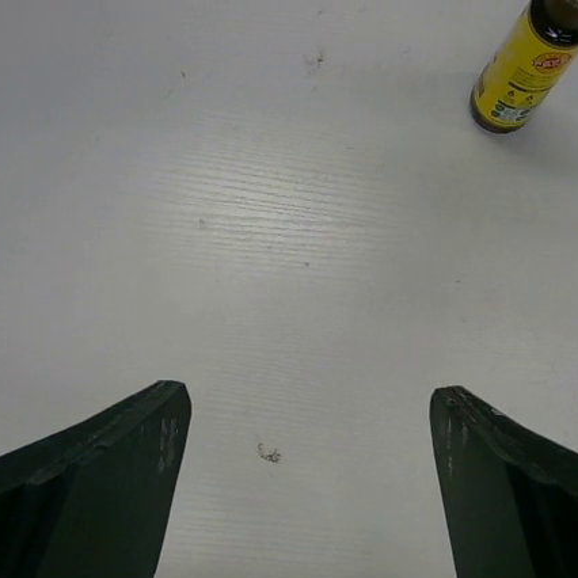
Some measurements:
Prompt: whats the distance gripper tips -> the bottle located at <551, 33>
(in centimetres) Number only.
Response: 23.6

